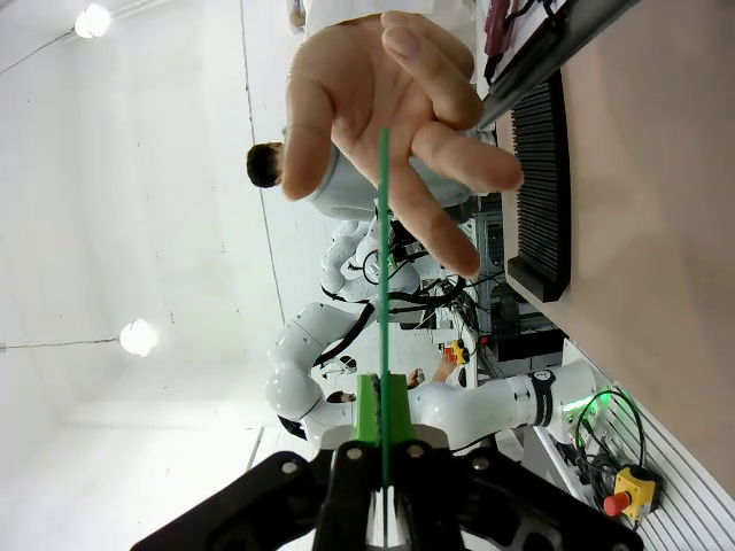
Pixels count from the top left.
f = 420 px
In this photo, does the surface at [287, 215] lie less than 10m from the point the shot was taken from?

Yep

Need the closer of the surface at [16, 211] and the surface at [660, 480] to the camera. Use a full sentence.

In the depth comparison of the surface at [16, 211] and the surface at [660, 480], the closer one is the surface at [660, 480].

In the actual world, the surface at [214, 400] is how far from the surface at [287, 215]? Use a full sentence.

From the surface at [214, 400] to the surface at [287, 215] it is 2.43m.

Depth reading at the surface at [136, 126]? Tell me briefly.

The surface at [136, 126] is at a depth of 4.31m.

